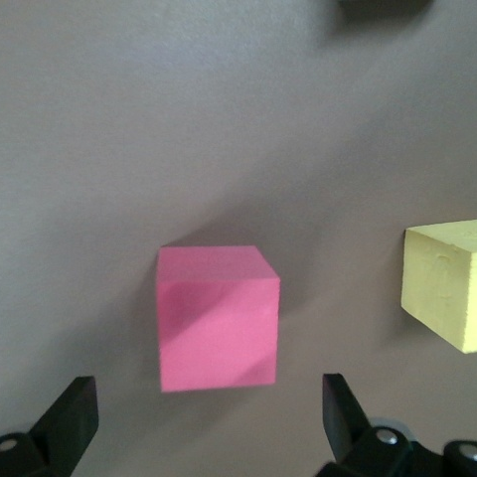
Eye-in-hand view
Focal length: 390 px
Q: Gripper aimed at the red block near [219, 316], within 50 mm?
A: Yes.
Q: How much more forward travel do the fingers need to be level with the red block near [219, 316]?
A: 1.9 cm.
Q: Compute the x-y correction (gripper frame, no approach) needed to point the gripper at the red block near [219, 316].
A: Right: 0.3 cm and up: 2.2 cm.
